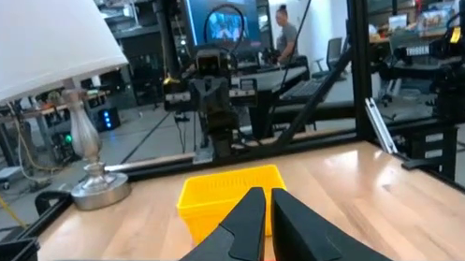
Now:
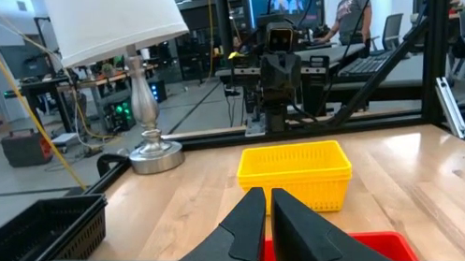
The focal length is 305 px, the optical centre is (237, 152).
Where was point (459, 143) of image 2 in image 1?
[389, 158]
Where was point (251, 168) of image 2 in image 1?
[193, 198]
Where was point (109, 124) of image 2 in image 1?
[58, 155]
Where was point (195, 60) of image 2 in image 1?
[148, 85]
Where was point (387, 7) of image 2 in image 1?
[328, 31]
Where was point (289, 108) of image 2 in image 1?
[234, 132]
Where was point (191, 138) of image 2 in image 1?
[138, 169]
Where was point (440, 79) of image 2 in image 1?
[368, 99]
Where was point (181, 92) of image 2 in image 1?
[135, 117]
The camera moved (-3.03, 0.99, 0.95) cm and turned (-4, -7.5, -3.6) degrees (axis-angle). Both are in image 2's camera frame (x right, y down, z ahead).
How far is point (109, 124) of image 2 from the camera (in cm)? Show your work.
Match in image 1: (58, 155)
Lens distortion: small
Corrected for the turn = (58, 155) rotated by (4, 7.5, 3.6) degrees = (108, 125)
Parallax in x = 108 − 109 = -1 px, too small to triangulate
Depth by eye ≈ 480.8 cm
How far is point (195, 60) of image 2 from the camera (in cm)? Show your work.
Match in image 1: (148, 85)
Lens distortion: small
Corrected for the turn = (148, 85) rotated by (4, 7.5, 3.6) degrees = (194, 60)
Parallax in x = 194 − 195 = -1 px, too small to triangulate
Depth by eye ≈ 485.3 cm
